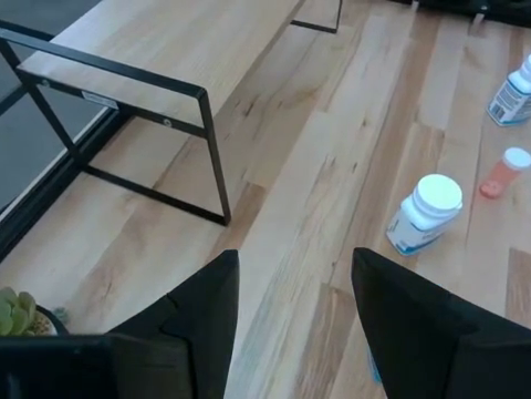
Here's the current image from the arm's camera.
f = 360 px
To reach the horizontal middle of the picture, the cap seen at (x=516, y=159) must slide left.
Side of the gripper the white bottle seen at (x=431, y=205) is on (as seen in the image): right
